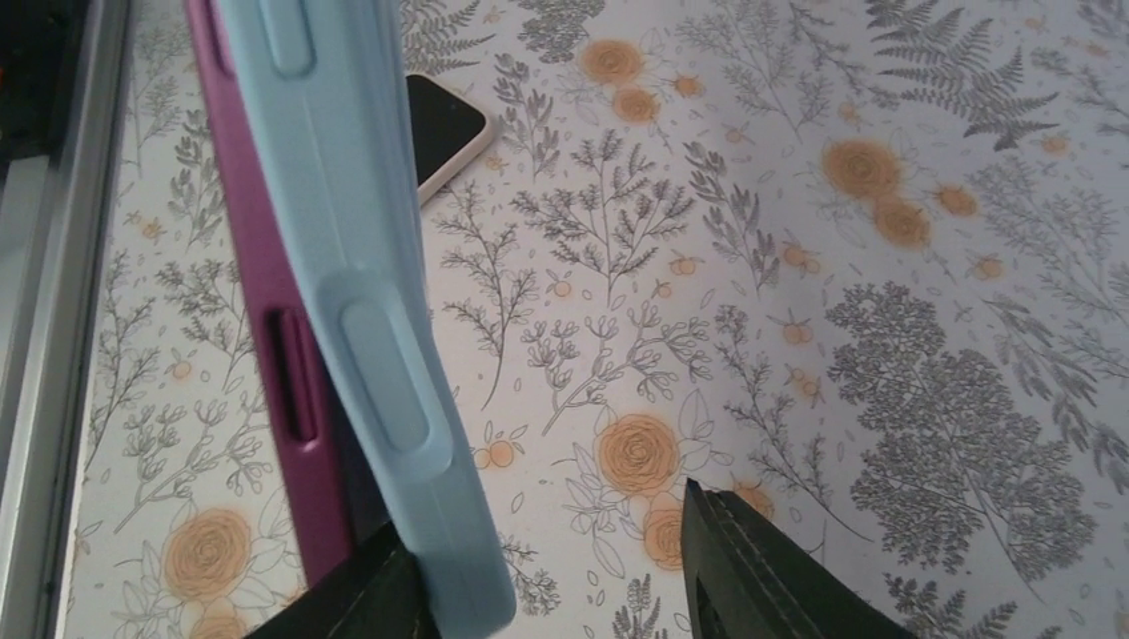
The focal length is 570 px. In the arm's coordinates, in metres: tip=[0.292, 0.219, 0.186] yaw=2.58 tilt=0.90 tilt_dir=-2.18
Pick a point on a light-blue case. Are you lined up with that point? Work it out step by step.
Light-blue case: pixel (316, 49)
Going straight down, the gripper lands at: (564, 576)
Offset right in the image ≈ -0.028 m
Offset up in the image ≈ 0.037 m
Image right, in the arm's axes = (cos(yaw), sin(yaw)) = (cos(2.58), sin(2.58)) = (-0.846, 0.533)
Image up, in the arm's axes = (-sin(yaw), cos(yaw)) = (-0.533, -0.846)
Move = offset right · image right + offset up · image up = -0.028 · (-0.846, 0.533) + 0.037 · (-0.533, -0.846) = (0.004, -0.046) m
Goal = tip + move = (0.292, 0.219) + (0.004, -0.046) = (0.296, 0.173) m
Distance to move = √(0.004² + (-0.046)²) = 0.046 m
Lined up (within 0.02 m)? 0.046 ≥ 0.02, so no
